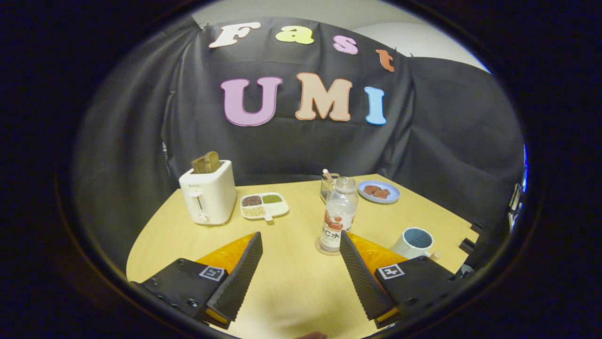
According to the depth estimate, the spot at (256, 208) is 44.5 cm from the camera.
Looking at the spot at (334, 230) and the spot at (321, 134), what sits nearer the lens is the spot at (334, 230).
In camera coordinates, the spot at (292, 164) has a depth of 80.9 cm.
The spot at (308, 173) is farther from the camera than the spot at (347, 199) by 60.5 cm.
